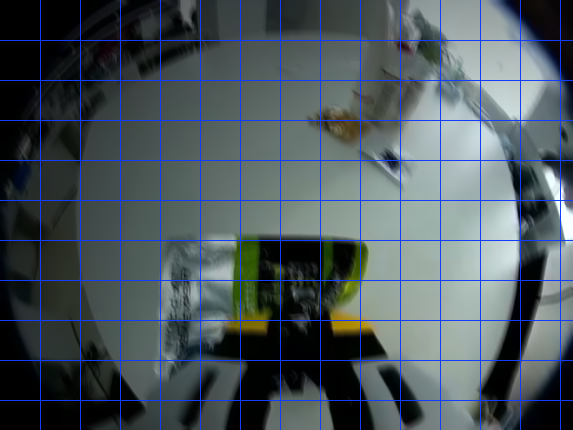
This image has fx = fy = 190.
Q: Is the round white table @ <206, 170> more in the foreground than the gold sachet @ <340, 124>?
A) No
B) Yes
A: B
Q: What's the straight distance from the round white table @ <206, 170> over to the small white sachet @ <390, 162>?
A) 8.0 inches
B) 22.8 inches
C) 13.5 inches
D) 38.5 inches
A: A
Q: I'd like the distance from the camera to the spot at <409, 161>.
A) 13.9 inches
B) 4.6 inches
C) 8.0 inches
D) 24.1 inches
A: C
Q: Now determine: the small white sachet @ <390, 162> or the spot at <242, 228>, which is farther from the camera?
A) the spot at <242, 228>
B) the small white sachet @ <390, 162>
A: B
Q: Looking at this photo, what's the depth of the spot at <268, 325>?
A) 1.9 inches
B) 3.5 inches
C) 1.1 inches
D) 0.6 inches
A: B
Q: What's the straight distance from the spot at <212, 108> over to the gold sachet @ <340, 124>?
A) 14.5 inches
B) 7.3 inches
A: B
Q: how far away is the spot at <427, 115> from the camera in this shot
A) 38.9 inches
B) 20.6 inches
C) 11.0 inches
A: C
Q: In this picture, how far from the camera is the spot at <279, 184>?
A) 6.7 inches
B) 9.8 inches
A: A
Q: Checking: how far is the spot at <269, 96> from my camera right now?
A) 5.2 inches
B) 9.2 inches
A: B
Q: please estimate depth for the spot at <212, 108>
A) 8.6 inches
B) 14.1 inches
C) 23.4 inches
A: A
